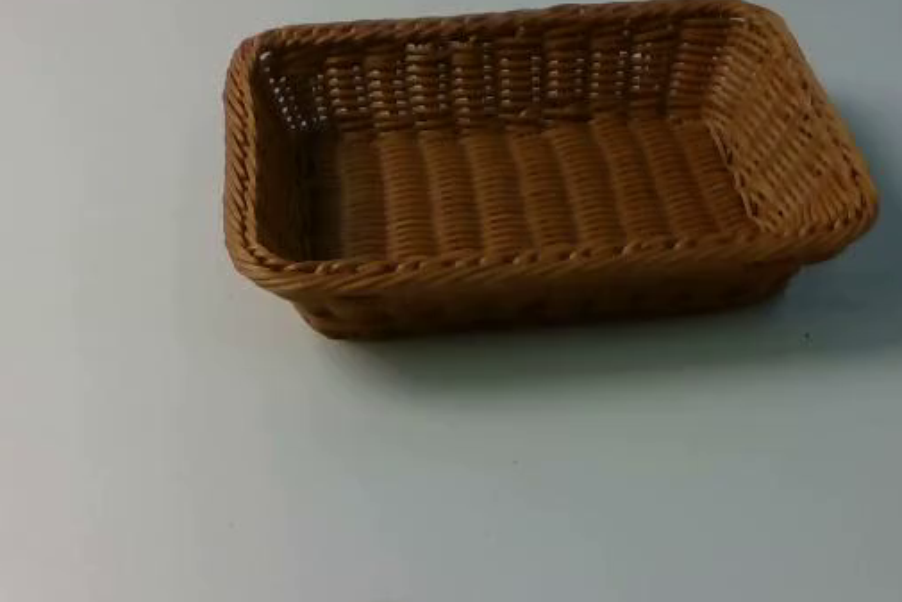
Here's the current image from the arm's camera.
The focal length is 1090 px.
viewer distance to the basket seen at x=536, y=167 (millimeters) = 604
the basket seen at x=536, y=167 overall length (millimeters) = 297
